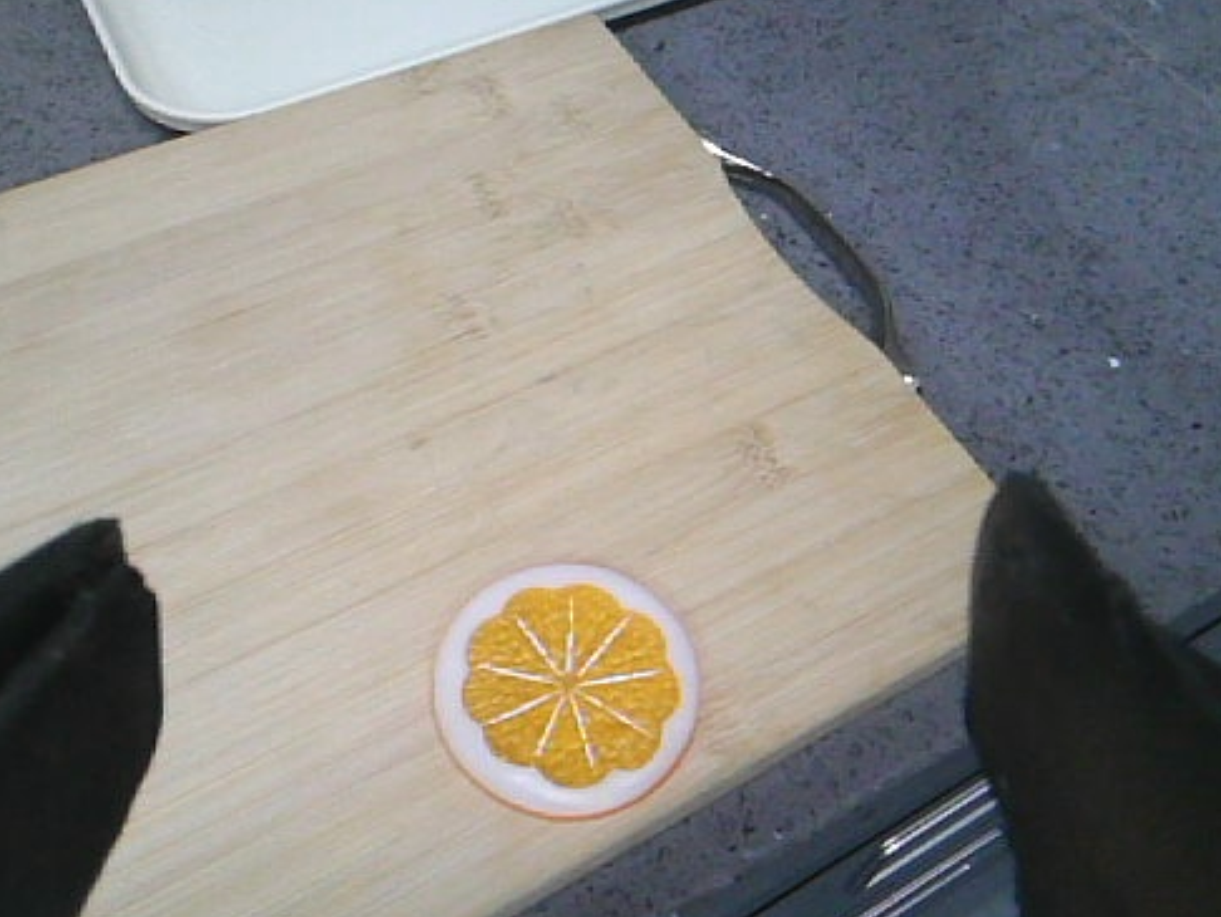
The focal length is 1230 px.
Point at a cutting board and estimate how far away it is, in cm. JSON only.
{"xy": [395, 342], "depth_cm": 33.0}
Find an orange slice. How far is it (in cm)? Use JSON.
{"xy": [569, 672], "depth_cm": 27.3}
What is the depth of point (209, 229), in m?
0.352
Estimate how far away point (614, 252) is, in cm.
35.4
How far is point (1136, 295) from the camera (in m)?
0.371
